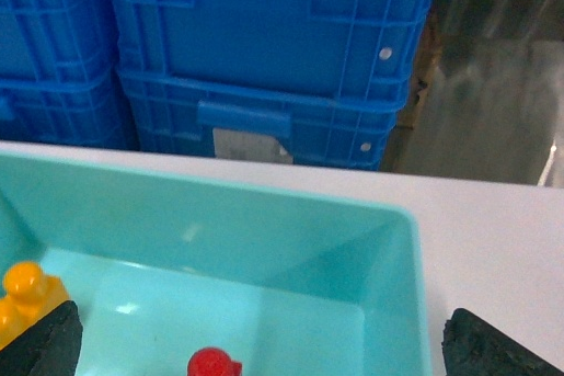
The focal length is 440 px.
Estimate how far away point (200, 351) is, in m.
0.256
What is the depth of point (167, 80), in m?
0.478
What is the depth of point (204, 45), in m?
0.444
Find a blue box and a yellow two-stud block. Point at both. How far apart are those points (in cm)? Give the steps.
Blue box: at (309, 21), depth ~ 39.7 cm
Yellow two-stud block: at (34, 292), depth ~ 29.4 cm
Gap across the image ~ 30.8 cm
Depth gap = 39.7 - 29.4 = 10.3 cm
Total distance = sqrt(gap across the image**2 + depth gap**2) = sqrt(30.8**2 + 10.3**2) = 32.5 cm
